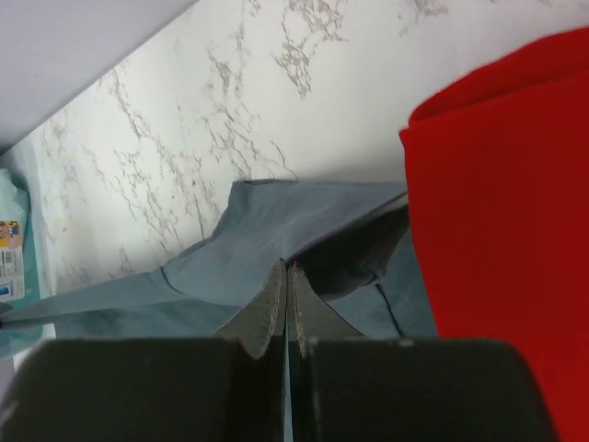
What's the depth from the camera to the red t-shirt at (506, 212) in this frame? 13.4 cm
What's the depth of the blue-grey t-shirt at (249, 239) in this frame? 29.2 cm
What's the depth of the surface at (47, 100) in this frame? 49.5 cm
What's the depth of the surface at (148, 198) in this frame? 42.3 cm
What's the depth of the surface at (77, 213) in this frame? 51.6 cm
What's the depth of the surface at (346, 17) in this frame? 27.5 cm
